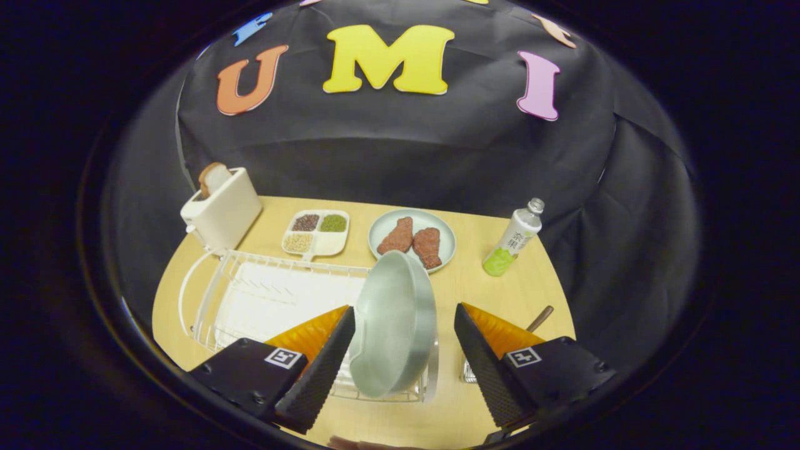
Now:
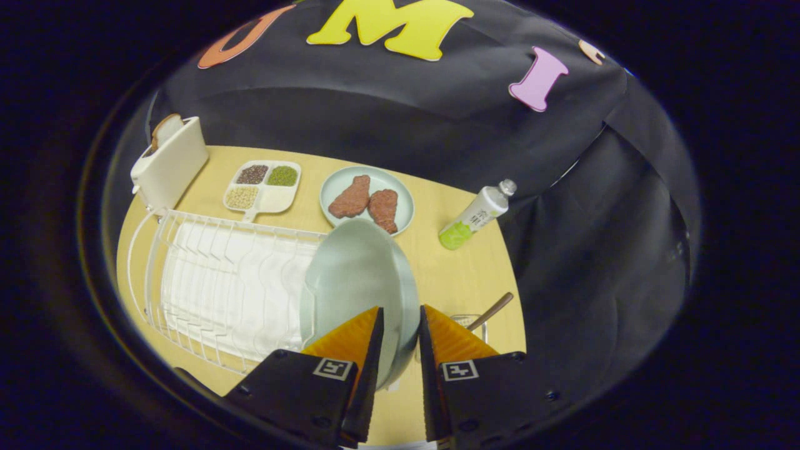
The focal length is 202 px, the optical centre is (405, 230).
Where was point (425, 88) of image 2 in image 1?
[443, 124]
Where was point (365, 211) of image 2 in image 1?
[410, 249]
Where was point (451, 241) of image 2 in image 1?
[495, 268]
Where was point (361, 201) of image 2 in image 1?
[406, 241]
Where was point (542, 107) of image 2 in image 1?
[554, 115]
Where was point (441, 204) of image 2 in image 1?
[482, 235]
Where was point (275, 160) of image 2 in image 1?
[325, 209]
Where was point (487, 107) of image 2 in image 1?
[506, 129]
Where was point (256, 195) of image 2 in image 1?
[311, 240]
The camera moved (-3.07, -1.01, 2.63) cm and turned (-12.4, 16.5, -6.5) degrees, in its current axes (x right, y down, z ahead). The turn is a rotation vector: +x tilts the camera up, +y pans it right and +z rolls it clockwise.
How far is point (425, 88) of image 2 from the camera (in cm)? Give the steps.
Match in image 1: (443, 124)
Lens distortion: too large to triangulate
Estimated depth ≈ 38.2 cm
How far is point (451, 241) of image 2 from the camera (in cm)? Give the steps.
Match in image 1: (495, 268)
Lens distortion: too large to triangulate
Estimated depth ≈ 41.2 cm
